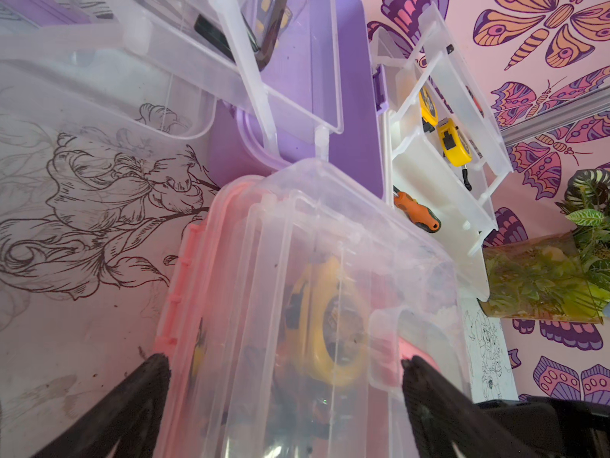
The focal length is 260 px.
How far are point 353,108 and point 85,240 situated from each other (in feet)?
0.883

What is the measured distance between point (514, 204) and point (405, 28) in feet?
1.700

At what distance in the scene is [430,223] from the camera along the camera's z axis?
0.426 metres

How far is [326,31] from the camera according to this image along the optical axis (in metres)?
0.196

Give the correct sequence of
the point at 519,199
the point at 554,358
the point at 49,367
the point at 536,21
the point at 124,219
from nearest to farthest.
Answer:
the point at 49,367
the point at 124,219
the point at 536,21
the point at 554,358
the point at 519,199

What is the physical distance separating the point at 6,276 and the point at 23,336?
29 mm

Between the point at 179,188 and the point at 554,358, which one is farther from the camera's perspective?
the point at 554,358

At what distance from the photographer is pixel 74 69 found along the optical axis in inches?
6.04

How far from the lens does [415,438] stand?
3.78 inches

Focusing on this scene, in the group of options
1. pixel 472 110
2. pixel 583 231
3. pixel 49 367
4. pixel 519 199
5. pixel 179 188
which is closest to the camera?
pixel 49 367

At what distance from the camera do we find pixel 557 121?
0.644 meters

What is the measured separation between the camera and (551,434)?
0.499 feet

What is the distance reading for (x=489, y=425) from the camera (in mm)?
69

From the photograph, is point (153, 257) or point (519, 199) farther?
point (519, 199)

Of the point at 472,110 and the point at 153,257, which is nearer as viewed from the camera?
the point at 153,257

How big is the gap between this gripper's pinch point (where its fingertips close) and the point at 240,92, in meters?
0.125

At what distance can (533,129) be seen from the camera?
670 millimetres

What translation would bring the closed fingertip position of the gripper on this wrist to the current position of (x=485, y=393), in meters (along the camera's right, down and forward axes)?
(0.336, 0.234, 0.404)

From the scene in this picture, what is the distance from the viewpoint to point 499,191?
72.2 centimetres

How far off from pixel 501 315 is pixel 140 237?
689 millimetres

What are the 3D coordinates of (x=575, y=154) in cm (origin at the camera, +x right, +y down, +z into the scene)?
(61.4, -15.9, 62.8)

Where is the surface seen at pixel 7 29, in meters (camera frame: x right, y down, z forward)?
(-0.173, -0.109, 0.135)

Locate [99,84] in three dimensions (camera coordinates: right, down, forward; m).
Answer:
(-0.139, -0.092, 0.162)

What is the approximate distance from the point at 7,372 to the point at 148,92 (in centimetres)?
17.7

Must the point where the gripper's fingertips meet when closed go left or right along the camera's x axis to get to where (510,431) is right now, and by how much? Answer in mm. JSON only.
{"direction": "right", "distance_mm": 125}

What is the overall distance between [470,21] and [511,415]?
0.521 m

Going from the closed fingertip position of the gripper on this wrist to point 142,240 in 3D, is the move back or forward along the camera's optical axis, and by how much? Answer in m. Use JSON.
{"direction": "forward", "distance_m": 0.066}
